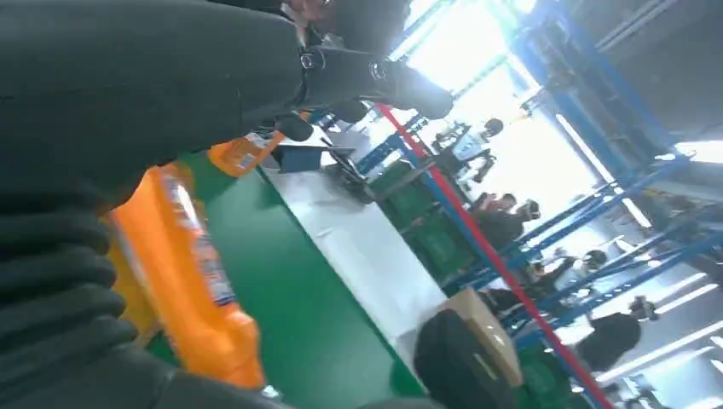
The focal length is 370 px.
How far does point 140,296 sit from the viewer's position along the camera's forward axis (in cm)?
36.4

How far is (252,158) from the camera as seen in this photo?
0.641 m

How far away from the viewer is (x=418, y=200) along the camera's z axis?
2.345 metres

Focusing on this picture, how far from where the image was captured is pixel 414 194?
234.8 cm

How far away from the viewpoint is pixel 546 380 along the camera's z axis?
213.2 cm

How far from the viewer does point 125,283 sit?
14.22 inches
